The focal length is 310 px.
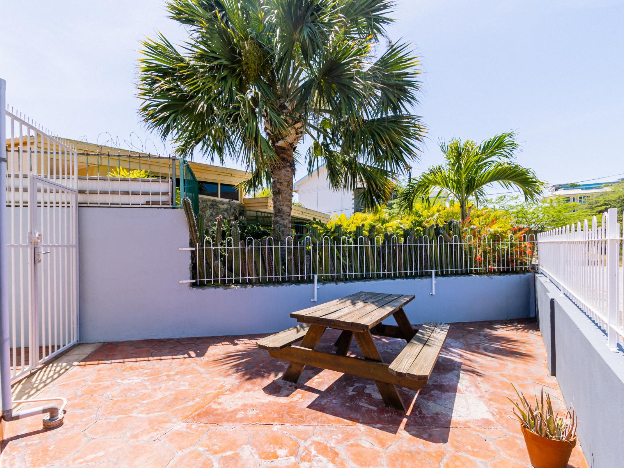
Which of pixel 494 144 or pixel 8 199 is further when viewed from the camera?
pixel 494 144

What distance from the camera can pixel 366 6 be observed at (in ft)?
17.4

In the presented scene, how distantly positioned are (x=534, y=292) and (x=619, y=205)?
20.9 m

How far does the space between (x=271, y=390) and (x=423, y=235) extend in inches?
169

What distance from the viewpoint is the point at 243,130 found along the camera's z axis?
4848 millimetres

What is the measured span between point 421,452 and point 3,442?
3164 mm

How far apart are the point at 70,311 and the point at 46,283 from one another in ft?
1.83

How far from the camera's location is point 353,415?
2736mm

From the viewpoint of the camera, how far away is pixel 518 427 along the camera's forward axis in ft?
8.39

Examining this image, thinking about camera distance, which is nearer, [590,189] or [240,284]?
[240,284]

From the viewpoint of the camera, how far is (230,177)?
35.9 feet

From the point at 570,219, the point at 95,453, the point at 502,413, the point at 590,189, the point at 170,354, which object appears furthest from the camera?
the point at 590,189

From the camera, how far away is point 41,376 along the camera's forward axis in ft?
11.9

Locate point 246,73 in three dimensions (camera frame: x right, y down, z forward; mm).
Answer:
(-1101, -2695, 5234)

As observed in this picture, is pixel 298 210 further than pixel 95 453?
Yes

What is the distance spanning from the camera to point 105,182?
491 centimetres

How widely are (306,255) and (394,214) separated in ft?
31.3

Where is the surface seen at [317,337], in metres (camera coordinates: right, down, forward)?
(0.06, 1.10, 3.32)

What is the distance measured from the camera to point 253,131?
4777 mm

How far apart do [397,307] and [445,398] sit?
1.05m

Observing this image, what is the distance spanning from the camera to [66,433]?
2527mm

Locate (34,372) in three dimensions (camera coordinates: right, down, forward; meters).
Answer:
(-3.31, 1.66, 3.73)

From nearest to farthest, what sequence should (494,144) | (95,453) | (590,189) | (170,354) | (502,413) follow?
(95,453) < (502,413) < (170,354) < (494,144) < (590,189)
